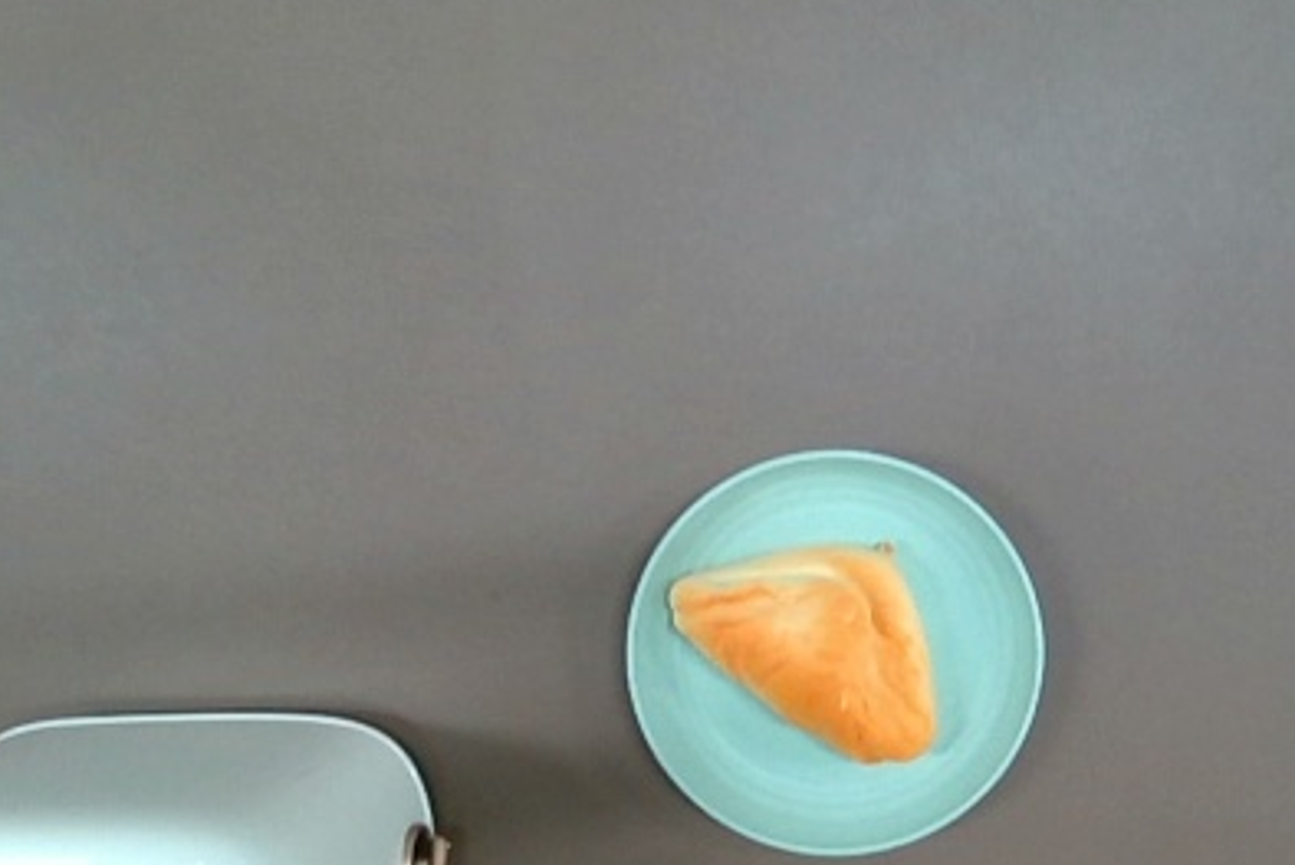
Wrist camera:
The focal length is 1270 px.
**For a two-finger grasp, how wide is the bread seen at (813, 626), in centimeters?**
9.0 centimeters

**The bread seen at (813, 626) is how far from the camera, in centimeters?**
58.2 centimeters

